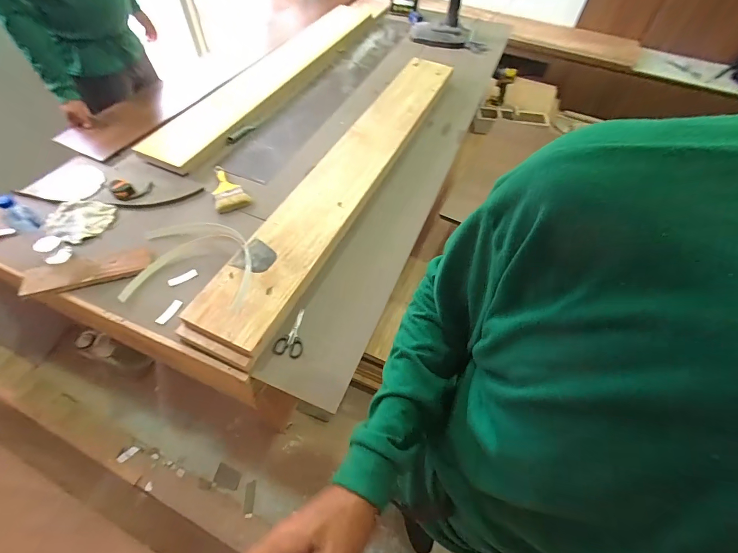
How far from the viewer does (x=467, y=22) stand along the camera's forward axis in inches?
89.27

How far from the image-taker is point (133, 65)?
141.6cm

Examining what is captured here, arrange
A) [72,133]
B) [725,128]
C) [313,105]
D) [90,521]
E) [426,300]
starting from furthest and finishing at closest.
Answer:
[313,105] → [72,133] → [90,521] → [426,300] → [725,128]

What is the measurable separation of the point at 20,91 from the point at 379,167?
1526mm

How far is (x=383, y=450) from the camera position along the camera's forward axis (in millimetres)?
316

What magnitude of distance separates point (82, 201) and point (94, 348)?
56.1cm

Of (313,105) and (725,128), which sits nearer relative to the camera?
(725,128)

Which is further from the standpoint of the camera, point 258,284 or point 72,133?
point 72,133

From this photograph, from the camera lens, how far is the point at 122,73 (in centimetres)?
142.1

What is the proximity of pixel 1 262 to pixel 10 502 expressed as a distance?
30.02 inches

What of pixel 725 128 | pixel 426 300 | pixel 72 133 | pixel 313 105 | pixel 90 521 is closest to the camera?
pixel 725 128

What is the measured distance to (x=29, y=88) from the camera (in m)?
1.445

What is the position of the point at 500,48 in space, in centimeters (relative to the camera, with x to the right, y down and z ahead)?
(80.4, -139.0, 213.7)

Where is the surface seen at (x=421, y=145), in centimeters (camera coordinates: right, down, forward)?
(22.7, -56.3, 150.0)

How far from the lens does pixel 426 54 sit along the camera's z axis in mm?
2025

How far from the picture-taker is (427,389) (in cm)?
36.0

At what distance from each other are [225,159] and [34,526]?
116.4 cm

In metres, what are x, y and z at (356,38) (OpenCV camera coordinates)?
(-0.076, -1.442, 2.119)

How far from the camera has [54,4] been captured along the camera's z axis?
1139 millimetres

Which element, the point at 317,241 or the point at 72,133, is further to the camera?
the point at 72,133

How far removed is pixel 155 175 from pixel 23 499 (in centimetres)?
96.5

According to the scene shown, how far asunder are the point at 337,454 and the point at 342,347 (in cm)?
63.7

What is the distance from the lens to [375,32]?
2.151 metres
